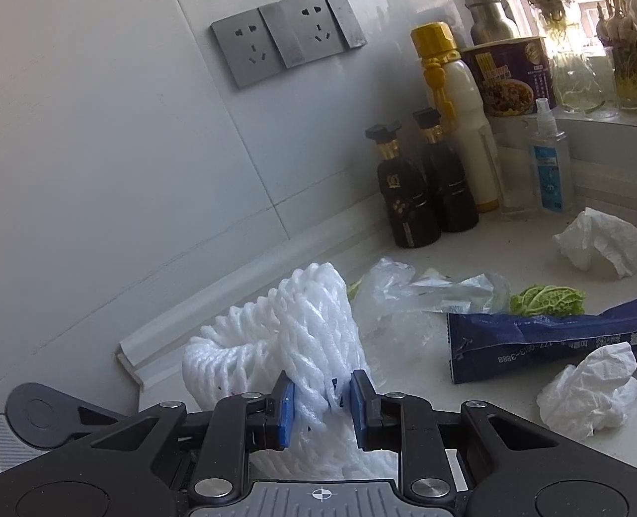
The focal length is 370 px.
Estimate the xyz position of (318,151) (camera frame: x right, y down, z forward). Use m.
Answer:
(-0.001, -0.129, 0.431)

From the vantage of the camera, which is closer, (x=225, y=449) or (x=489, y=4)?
(x=225, y=449)

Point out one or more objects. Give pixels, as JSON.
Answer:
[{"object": "white foam net", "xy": [308, 330]}]

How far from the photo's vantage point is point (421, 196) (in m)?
0.415

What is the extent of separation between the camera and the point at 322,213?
0.452 m

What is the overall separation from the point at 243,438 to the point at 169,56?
0.402 m

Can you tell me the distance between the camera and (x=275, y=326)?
5.45 inches

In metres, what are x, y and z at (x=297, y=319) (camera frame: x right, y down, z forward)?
(-0.007, 0.021, 0.126)

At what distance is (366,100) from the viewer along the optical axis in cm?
43.4

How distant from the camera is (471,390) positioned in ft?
0.755

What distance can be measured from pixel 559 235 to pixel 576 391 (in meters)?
0.189

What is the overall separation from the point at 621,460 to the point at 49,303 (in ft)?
1.767

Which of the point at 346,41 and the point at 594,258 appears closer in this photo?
the point at 594,258

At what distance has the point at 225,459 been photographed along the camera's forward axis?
6.0 cm

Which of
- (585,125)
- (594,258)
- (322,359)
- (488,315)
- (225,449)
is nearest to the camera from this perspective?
(225,449)

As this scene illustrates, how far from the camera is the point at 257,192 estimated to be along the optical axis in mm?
417

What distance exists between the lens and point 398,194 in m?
0.417

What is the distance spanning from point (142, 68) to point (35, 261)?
24.5cm
